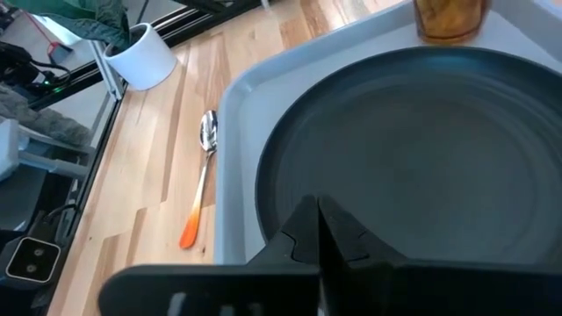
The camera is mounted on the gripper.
> The tray at x=262, y=93 is how far from the camera in cm? Round it.
38
> The spoon at x=209, y=124: still ahead of the fingertips after they advance 10cm in the direction they face?
yes
> The tray at x=262, y=93 is to the right of the end effector, true?
no
> Relative to where the hand is now, is the spoon at x=209, y=124 left or right?
left
